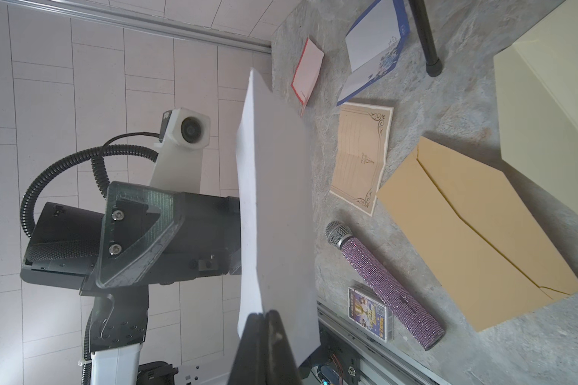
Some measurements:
Give the horizontal direction the microphone has to move in to be centred in the image.
=> Left.
Would a person carrying the small card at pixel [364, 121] over to the brown envelope have to move it toward the right or the left side of the photo?
=> Right.
Is the brown envelope thinner than 9.2 inches across?
=> Yep.
On screen, must the microphone move down or up to reach the small card?
=> Up.
Using the small card as the anchor, which vertical direction in the image is the brown envelope? Answer up or down.
=> Down.
